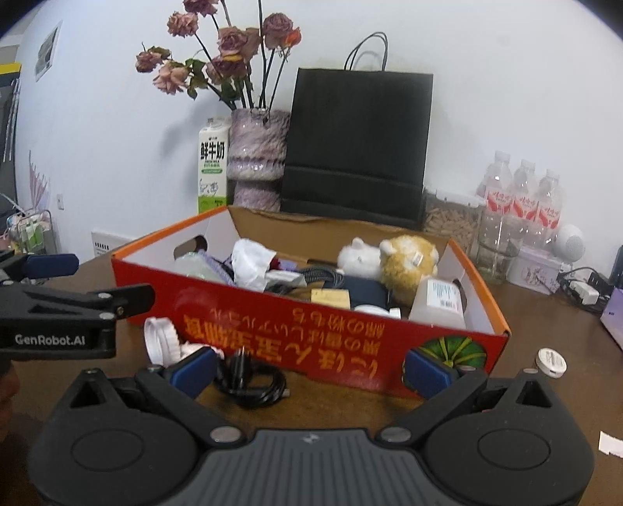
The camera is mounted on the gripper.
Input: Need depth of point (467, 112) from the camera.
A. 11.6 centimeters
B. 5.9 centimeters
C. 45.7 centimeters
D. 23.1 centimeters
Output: C.
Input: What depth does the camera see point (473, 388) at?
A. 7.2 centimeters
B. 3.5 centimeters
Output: A.
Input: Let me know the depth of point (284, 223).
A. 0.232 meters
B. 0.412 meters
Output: B.
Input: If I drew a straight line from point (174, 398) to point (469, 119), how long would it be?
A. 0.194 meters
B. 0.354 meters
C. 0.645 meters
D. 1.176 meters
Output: C.
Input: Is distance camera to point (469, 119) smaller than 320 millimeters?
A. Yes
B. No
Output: B.
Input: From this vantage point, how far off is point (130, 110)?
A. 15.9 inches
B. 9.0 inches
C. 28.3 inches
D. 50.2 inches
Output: C.
